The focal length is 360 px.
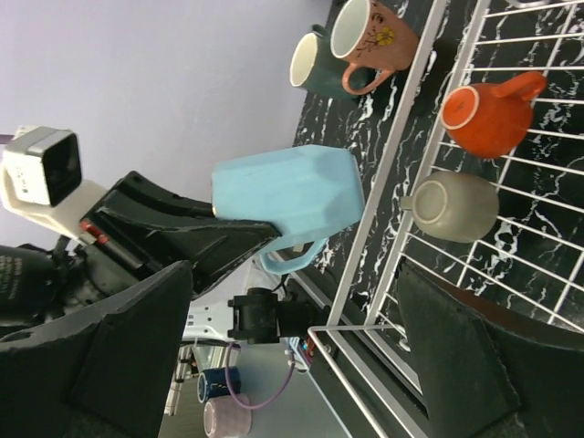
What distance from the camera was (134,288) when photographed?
10.9 cm

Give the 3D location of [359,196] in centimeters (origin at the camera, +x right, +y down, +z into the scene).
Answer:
(4.7, -2.0, 26.8)

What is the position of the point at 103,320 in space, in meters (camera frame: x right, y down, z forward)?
(-0.046, 0.023, 0.084)

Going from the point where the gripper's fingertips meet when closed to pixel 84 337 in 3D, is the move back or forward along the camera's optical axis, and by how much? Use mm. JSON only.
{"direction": "back", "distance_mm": 74}

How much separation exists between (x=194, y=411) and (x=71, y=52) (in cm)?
105.8

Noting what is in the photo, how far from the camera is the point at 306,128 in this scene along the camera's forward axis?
0.761m

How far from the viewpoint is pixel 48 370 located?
6.4 centimetres

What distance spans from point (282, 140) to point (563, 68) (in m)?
0.573

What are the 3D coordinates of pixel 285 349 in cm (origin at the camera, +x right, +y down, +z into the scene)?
(-2.1, 25.2, 70.7)

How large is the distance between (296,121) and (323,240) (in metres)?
0.590

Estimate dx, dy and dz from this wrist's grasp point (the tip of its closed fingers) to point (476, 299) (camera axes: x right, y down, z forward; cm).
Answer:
(5.2, 0.2, -5.1)

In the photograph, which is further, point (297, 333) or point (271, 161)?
point (297, 333)

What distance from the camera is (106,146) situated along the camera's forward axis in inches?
27.01

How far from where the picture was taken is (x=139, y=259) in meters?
0.250

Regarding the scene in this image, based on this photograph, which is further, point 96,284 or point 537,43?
point 537,43

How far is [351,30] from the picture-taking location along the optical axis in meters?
0.470

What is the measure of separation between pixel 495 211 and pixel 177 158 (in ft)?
2.039

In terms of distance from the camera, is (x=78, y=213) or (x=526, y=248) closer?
(x=78, y=213)

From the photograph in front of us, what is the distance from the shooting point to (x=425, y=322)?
4.44 inches

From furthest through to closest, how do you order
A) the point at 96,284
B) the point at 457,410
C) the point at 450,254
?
the point at 450,254, the point at 96,284, the point at 457,410

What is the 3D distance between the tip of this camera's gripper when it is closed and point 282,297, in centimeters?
61.4

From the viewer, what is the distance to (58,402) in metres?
0.067

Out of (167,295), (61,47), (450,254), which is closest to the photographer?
(167,295)

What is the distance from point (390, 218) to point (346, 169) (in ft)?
0.837

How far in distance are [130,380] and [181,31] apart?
2.374 ft

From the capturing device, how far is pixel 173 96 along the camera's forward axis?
705mm

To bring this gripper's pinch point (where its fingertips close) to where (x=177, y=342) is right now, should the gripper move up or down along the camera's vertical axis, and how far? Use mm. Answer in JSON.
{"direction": "down", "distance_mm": 24}
